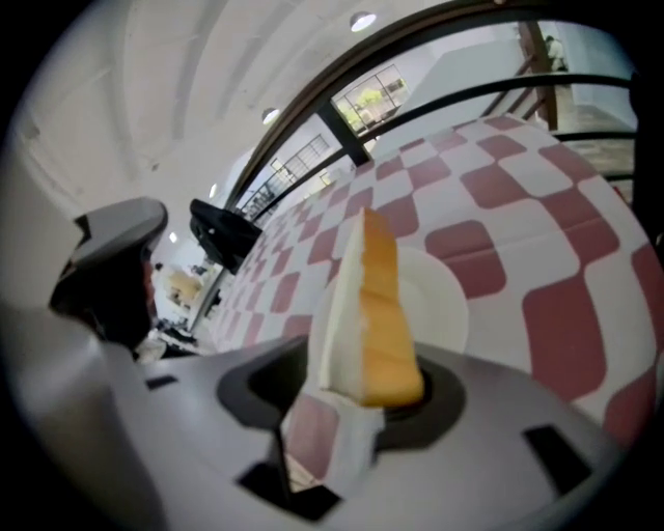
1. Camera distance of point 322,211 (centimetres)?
38.8 centimetres
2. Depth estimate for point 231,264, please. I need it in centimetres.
91.3 centimetres
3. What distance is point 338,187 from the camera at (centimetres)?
41.2 centimetres
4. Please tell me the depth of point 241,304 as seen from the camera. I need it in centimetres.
40.1 centimetres
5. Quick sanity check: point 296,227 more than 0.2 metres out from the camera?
yep
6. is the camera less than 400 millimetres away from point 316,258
yep
